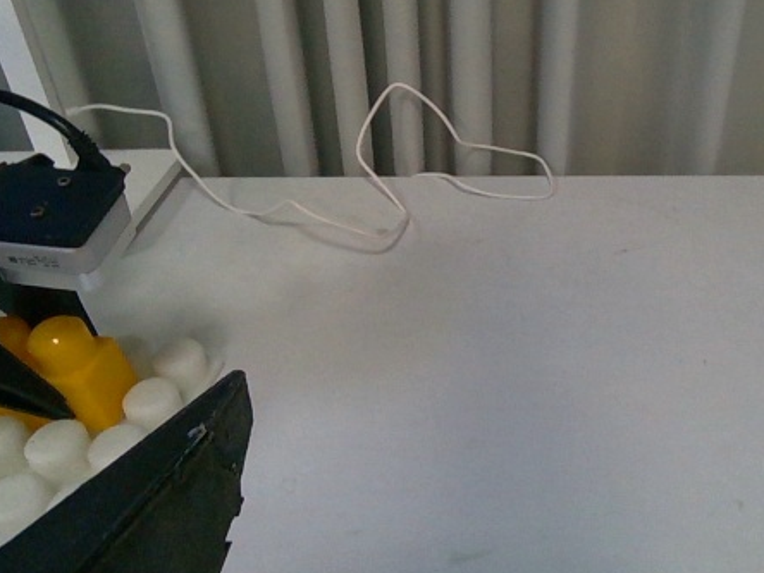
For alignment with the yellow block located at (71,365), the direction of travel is left.
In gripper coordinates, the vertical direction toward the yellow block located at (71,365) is down.
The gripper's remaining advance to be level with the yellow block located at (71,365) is 151 millimeters.
